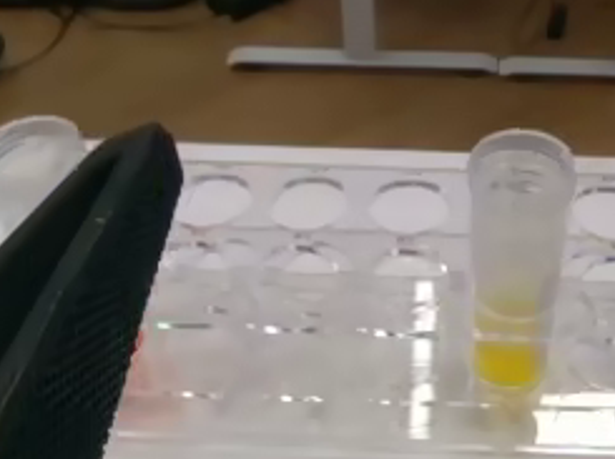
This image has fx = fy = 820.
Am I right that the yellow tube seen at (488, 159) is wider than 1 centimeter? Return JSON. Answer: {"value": true}
